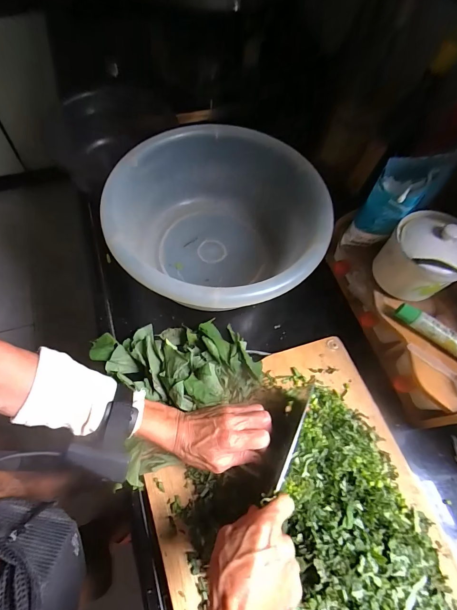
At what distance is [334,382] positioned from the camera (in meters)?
0.465

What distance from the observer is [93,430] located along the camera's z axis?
1.039 feet

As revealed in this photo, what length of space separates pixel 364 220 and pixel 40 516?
0.539m

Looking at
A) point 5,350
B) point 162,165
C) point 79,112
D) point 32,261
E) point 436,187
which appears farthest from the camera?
point 32,261

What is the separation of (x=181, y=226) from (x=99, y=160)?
93.5 centimetres

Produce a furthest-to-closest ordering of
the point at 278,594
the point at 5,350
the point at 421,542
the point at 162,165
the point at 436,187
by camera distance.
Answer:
the point at 162,165 > the point at 436,187 > the point at 421,542 > the point at 5,350 > the point at 278,594

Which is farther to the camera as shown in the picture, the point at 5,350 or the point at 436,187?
the point at 436,187

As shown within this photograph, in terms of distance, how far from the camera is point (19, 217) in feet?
5.026

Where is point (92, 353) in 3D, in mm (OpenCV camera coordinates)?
(-206, 75, 449)

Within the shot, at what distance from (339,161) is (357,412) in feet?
1.504

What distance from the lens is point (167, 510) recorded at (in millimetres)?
360

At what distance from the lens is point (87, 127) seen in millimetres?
1148

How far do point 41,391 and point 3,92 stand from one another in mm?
1422

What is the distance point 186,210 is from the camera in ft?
1.943

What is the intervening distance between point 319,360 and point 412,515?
0.215 meters

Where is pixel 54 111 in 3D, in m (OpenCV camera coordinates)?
(-0.637, -0.695, 1.123)

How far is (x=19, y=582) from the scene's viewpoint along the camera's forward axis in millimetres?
227

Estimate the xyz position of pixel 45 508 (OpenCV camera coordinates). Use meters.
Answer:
(-0.198, 0.220, 0.304)

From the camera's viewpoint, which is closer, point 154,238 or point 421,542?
point 421,542

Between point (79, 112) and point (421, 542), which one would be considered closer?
point (421, 542)

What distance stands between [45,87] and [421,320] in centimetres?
128.4

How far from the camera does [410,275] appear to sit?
0.437 meters

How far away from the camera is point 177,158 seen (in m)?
0.540
